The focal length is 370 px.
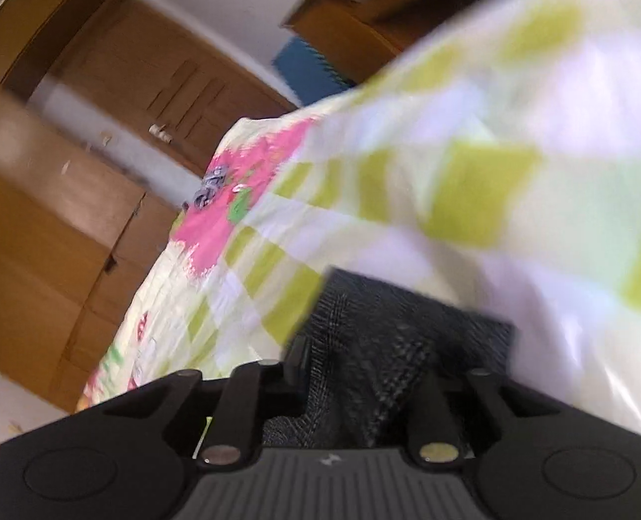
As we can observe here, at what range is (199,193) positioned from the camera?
1080mm

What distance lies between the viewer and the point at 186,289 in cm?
59.3

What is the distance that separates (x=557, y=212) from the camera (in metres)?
0.114

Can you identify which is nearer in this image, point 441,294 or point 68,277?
point 441,294

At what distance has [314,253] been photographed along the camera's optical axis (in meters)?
0.286

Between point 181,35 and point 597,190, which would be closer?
point 597,190

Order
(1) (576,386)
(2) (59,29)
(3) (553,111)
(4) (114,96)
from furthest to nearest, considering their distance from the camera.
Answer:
(4) (114,96)
(2) (59,29)
(3) (553,111)
(1) (576,386)

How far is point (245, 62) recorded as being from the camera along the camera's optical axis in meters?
2.616

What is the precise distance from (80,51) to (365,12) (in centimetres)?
247.9

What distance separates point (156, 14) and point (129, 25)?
0.766 feet

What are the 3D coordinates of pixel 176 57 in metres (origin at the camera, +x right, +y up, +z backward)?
(-1.127, 1.565, -2.405)

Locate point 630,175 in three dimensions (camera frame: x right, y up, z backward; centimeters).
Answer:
(10.4, 2.8, -8.9)

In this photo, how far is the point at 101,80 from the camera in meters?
2.200

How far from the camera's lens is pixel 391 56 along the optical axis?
1.007 meters

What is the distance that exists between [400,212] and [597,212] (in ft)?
0.436

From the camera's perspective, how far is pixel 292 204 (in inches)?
16.06

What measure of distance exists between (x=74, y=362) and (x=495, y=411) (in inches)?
103.83

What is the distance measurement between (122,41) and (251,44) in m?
1.039

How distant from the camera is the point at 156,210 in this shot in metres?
2.097

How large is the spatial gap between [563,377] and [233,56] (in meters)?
3.086

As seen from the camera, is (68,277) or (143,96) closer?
(68,277)

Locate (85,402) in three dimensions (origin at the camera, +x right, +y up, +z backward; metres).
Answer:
(-0.799, -0.483, -1.001)

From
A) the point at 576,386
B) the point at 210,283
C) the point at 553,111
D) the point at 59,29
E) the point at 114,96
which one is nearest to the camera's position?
the point at 576,386
